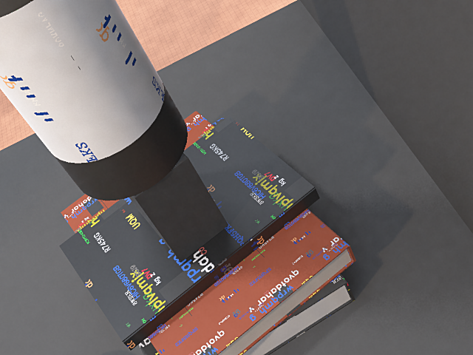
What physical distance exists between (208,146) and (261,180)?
0.069 m

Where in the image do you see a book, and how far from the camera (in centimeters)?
[150, 268], 56.5 centimeters

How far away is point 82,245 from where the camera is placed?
23.83 inches

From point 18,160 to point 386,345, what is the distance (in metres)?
0.460

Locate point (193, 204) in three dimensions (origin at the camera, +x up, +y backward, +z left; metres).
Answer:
(-0.019, -0.534, 0.031)

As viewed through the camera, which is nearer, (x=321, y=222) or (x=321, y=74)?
(x=321, y=222)

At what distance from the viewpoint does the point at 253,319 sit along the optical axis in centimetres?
52.0

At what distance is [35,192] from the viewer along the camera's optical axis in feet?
2.498

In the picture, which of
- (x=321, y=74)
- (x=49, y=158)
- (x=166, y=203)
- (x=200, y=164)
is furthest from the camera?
(x=49, y=158)

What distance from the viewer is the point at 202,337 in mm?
525

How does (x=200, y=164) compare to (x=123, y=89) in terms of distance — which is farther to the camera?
(x=200, y=164)

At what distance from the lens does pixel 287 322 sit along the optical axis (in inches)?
21.21

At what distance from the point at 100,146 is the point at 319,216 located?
0.219 meters

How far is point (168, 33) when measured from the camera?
2.203 m

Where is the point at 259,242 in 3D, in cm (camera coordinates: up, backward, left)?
(-4.8, -55.6, -1.7)

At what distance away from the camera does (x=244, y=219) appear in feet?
1.849

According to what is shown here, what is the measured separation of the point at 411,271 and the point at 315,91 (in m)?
0.226

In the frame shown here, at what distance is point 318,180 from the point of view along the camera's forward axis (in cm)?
64.1
